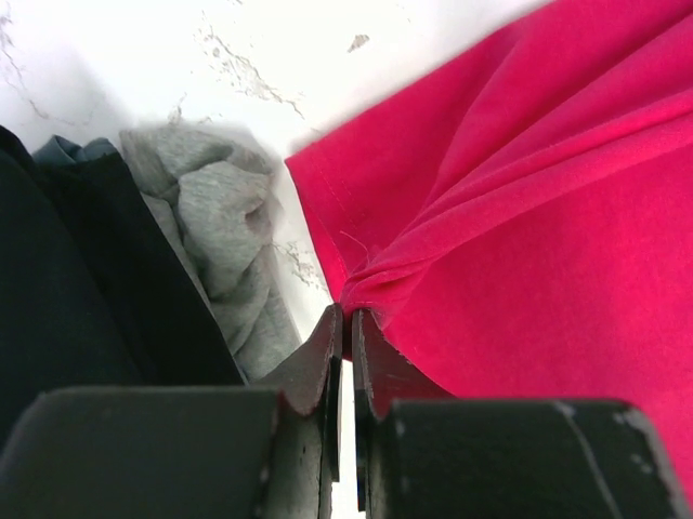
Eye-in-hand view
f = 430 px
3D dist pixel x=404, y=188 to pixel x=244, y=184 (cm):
8.1
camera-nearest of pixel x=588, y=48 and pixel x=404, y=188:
pixel x=588, y=48
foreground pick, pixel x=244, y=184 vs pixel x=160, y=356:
pixel x=160, y=356
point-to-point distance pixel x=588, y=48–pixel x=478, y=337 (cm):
14.8
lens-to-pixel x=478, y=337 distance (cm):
23.4
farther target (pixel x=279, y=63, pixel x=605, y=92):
pixel x=279, y=63
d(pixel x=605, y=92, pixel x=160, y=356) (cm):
21.4
